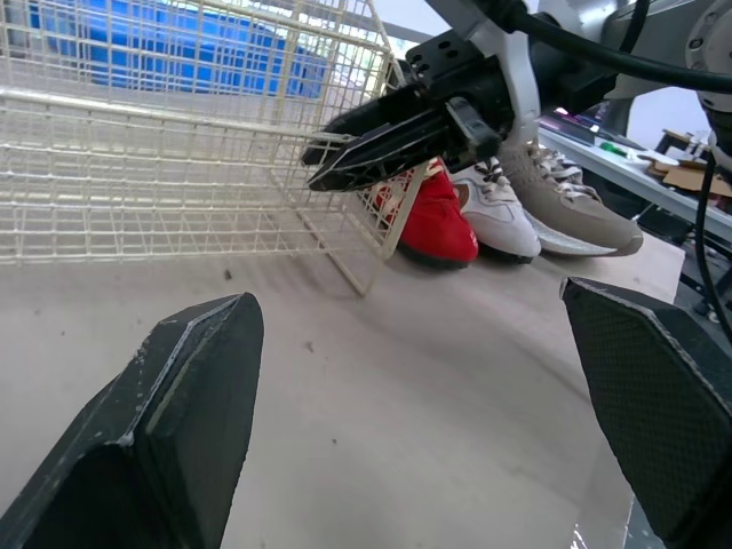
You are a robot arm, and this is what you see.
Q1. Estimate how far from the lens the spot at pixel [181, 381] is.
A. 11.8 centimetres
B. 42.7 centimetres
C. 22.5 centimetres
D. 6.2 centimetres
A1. D

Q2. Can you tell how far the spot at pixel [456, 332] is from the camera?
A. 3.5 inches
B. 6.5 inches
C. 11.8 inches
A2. C

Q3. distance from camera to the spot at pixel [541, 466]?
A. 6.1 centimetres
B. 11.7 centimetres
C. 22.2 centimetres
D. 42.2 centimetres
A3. C

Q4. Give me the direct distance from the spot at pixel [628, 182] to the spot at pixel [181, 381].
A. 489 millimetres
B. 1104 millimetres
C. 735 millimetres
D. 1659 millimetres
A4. B

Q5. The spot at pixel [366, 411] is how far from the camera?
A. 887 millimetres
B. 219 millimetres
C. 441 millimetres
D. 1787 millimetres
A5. B

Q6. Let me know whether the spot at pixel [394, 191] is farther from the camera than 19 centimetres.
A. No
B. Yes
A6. B

